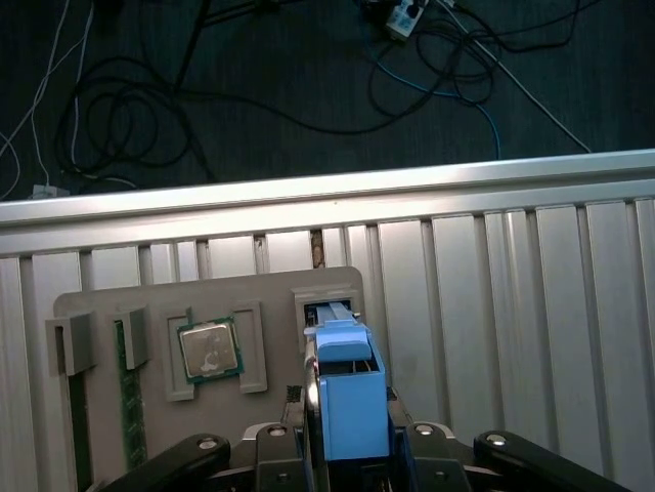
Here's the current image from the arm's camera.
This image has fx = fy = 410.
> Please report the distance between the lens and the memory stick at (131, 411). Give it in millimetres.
about 256 millimetres
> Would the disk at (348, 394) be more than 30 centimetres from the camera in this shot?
nope
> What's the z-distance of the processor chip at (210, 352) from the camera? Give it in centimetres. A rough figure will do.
about 26 centimetres
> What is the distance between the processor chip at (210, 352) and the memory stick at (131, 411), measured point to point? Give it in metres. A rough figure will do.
about 0.06 metres
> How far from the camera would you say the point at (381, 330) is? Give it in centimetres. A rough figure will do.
about 29 centimetres
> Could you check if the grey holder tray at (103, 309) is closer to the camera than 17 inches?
yep
